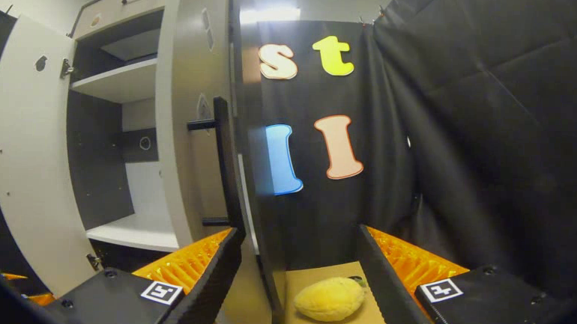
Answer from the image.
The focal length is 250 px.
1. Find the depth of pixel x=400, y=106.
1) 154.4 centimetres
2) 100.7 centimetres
2
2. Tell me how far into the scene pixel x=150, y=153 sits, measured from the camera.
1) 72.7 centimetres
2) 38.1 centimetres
1
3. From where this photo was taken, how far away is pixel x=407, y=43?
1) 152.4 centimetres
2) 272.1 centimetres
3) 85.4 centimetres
3
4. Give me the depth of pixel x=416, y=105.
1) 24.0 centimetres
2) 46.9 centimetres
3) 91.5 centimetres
3
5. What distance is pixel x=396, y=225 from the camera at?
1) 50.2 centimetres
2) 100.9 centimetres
2
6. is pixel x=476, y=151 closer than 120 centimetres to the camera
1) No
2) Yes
2
